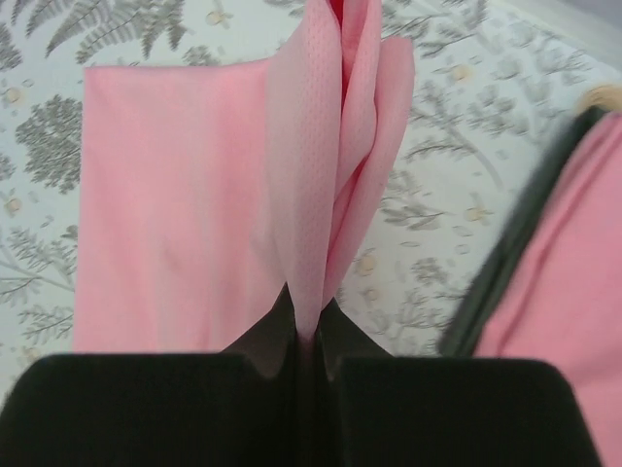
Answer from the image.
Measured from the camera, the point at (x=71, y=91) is 25 centimeters away.
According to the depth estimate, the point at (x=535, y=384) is 3 centimeters from the camera.
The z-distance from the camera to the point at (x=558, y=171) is 22 centimeters.
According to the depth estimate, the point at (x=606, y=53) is 24 centimeters from the camera.
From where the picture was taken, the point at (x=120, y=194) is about 24 centimeters away.
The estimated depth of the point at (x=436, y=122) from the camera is 24 centimeters.
